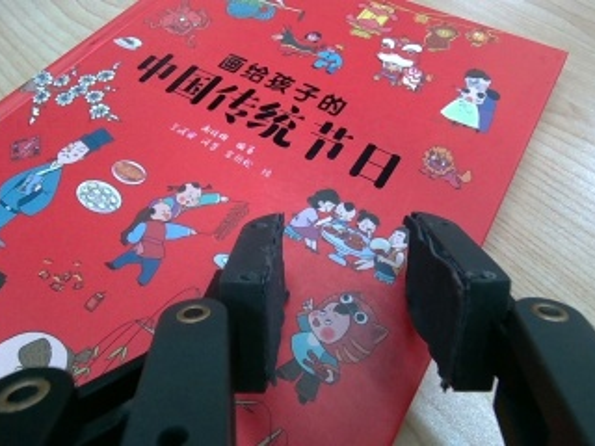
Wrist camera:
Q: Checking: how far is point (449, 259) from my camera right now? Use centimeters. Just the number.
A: 7.3
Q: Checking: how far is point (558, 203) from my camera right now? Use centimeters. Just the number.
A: 13.3
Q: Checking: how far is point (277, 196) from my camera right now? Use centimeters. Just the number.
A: 12.7
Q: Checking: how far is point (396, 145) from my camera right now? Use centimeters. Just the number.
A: 13.5
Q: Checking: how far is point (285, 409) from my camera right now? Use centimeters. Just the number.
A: 9.6
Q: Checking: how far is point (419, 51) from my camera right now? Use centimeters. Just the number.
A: 15.8
